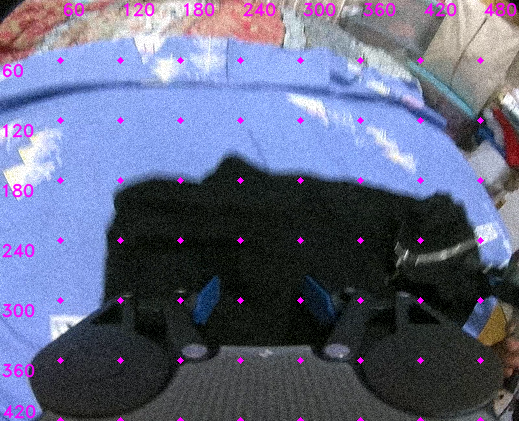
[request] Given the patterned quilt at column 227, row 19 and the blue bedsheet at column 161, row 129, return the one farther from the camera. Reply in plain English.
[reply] Between the patterned quilt at column 227, row 19 and the blue bedsheet at column 161, row 129, the greater distance from the camera belongs to the patterned quilt.
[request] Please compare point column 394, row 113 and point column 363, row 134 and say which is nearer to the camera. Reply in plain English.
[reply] Between point column 394, row 113 and point column 363, row 134, the one closer to the camera is point column 363, row 134.
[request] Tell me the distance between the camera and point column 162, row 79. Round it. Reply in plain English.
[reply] From the viewpoint of this photo, point column 162, row 79 is 36 cm away.
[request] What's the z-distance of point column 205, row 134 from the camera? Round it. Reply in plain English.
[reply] The depth at point column 205, row 134 is 30 cm.
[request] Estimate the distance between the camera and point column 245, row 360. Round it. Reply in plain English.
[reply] Point column 245, row 360 appears at a camera distance of 6 cm.
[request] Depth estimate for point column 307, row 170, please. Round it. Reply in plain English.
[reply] Point column 307, row 170 sits 29 cm from the camera.
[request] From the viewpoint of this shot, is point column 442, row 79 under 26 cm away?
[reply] No
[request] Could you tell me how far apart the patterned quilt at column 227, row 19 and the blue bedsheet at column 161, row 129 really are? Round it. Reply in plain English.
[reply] The real-world distance between the patterned quilt at column 227, row 19 and the blue bedsheet at column 161, row 129 is approximately 42 cm.
